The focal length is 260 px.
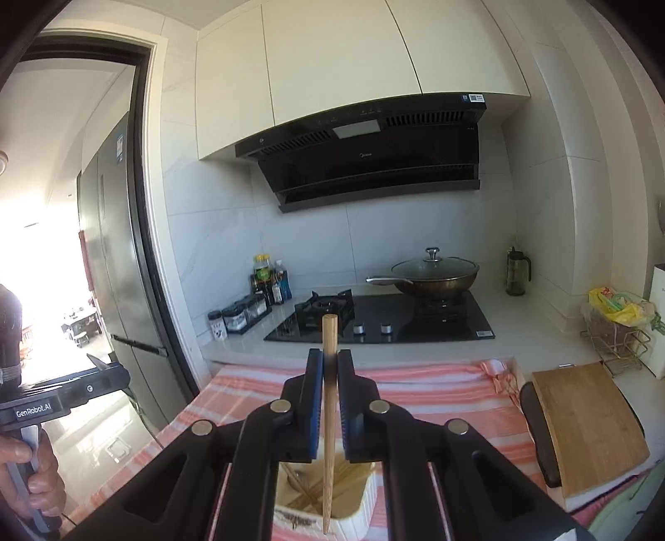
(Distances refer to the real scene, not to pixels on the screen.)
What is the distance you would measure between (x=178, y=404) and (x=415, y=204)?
1452mm

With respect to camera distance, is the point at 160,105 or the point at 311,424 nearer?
the point at 311,424

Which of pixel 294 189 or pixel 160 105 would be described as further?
pixel 294 189

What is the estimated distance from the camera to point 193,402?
0.631 m

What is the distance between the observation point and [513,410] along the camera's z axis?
0.399m

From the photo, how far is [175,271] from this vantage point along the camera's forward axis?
2.564 ft

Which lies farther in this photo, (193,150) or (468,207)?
(468,207)

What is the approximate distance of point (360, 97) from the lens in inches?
24.52

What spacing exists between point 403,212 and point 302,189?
0.448m

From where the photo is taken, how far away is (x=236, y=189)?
111.2cm

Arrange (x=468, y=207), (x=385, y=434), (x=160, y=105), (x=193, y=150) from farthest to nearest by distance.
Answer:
(x=468, y=207) > (x=193, y=150) > (x=160, y=105) > (x=385, y=434)

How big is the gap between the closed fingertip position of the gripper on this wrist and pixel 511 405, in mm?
545

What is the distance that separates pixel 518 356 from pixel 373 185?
2.657ft

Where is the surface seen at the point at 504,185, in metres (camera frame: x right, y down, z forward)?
(0.767, -0.444, 0.854)

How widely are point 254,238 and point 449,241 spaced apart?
937 mm

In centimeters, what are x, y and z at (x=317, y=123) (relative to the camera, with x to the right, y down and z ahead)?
(-3.6, -53.1, 70.6)

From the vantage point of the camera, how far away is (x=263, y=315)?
1107 mm

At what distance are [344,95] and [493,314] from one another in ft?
2.861

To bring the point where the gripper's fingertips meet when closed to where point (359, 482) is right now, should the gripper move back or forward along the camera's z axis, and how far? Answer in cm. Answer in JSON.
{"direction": "forward", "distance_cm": 13.0}

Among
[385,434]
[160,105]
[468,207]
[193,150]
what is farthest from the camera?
[468,207]

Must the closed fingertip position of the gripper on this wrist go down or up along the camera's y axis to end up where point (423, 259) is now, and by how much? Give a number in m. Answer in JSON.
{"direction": "up", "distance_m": 0.133}

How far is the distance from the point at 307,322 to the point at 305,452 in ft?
2.889

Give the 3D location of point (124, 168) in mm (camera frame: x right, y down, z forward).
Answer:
(-814, -475, 691)

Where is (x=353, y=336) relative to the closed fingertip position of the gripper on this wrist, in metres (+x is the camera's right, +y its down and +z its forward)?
(0.079, 0.117, 0.658)

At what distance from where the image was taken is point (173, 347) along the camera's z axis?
0.822 m

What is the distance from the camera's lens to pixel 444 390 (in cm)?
53.6

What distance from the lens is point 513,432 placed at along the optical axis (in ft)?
1.132
